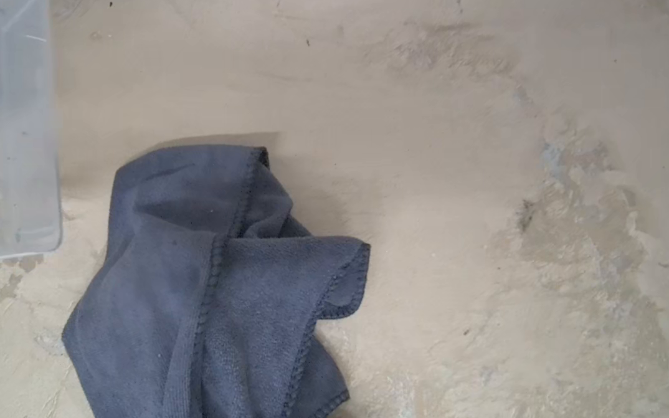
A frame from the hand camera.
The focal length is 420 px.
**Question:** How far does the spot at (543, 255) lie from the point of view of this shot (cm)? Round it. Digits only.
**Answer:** 30

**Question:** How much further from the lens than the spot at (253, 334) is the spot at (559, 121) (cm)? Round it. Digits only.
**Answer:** 11

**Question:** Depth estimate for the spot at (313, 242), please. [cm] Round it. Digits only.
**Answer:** 22

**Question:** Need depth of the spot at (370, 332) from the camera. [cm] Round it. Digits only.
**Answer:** 28

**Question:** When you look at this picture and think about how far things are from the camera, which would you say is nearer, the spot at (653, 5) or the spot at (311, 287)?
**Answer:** spot at (311, 287)

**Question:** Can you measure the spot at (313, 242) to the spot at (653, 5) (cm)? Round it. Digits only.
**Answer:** 31

